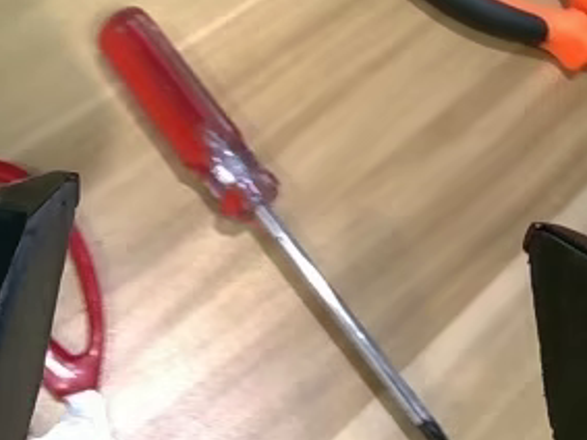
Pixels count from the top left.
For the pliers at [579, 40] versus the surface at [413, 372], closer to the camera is the surface at [413, 372].
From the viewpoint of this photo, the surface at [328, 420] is 10.0 inches away.
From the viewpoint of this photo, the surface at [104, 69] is 11.8 inches away.
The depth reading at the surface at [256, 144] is 11.6 inches.
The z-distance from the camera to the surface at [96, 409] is 9.6 inches.
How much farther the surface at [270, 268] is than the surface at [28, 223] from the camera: 6.8 inches.
